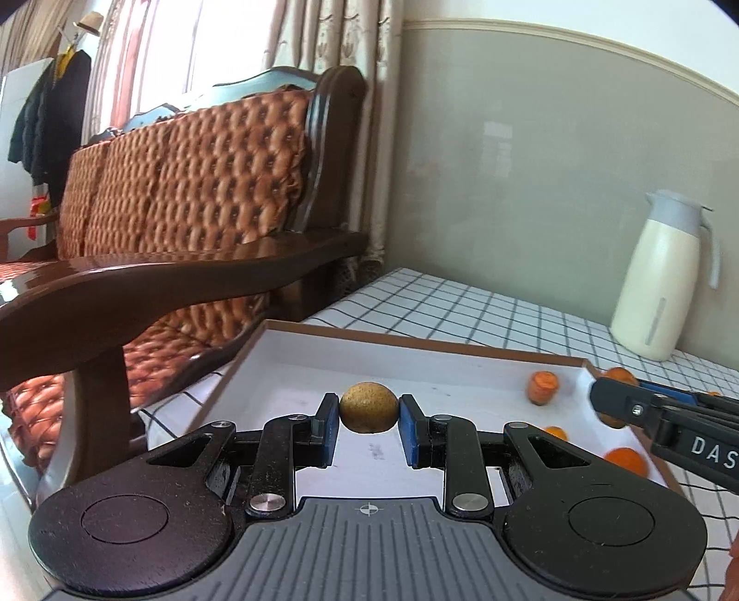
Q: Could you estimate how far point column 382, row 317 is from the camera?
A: The depth of point column 382, row 317 is 463 millimetres.
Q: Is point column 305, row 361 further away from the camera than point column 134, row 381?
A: No
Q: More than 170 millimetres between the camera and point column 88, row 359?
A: Yes
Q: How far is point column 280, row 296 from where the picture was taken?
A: The image puts point column 280, row 296 at a depth of 580 millimetres.
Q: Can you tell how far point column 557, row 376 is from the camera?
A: Point column 557, row 376 has a depth from the camera of 302 millimetres.
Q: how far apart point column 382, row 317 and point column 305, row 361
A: Going straight from point column 382, row 317 to point column 305, row 361 covers 168 millimetres.
